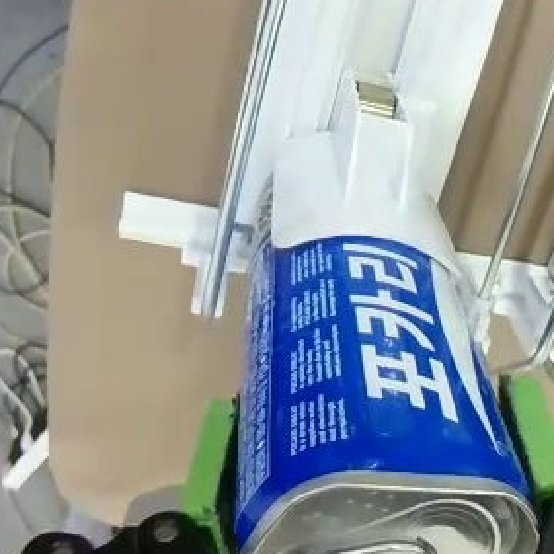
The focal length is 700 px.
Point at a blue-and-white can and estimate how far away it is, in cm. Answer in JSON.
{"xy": [387, 521], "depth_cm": 10.4}
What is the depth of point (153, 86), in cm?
21.0
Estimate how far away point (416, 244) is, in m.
0.156
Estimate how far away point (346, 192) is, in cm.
16.8
